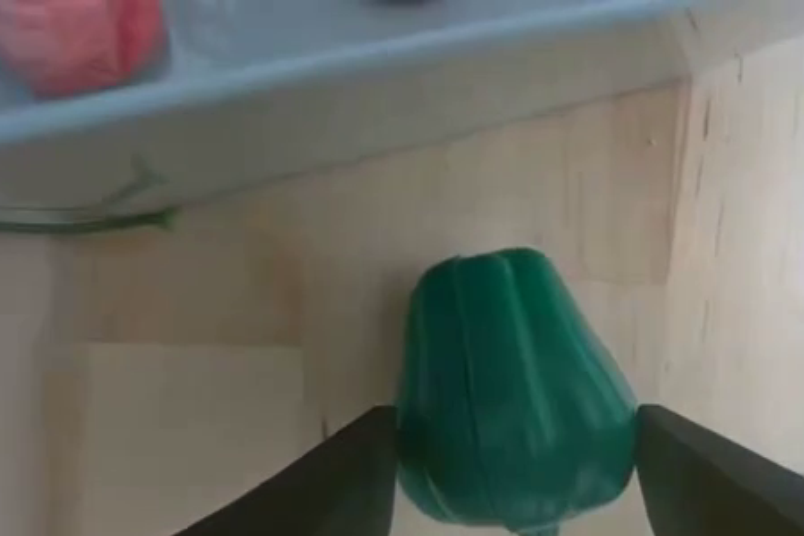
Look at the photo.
How wide is the green toy pepper, for grasping purposes? Answer in centimeters. Roughly is fine. Return JSON.
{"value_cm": 4}
What depth does the camera see the green toy pepper at? Answer in centimeters. Roughly is fine. Return JSON.
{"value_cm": 10}
